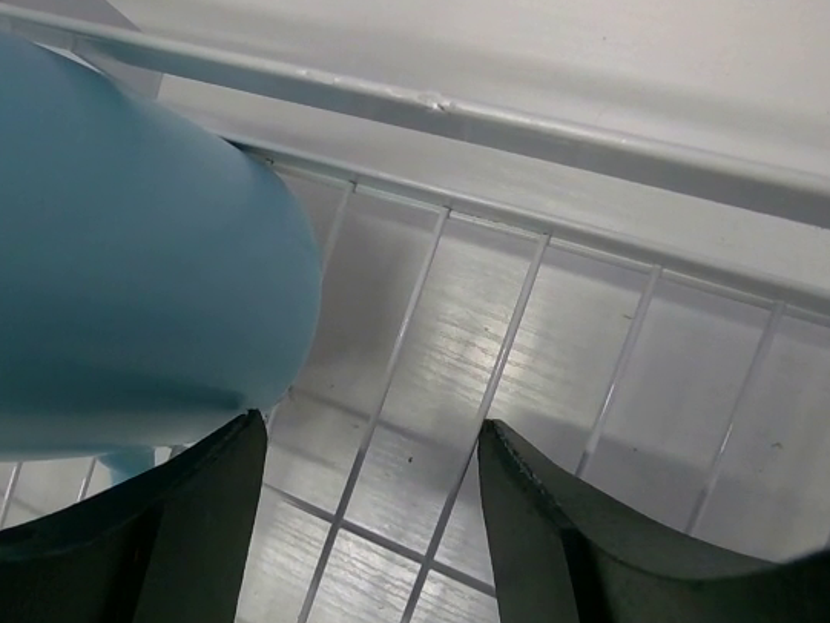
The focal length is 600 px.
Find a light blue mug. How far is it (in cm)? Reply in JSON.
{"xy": [114, 270], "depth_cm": 11.0}
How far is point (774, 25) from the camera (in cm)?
16.9
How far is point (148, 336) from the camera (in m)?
0.120
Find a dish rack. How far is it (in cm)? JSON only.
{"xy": [711, 392], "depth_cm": 17.3}
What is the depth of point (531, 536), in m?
0.094
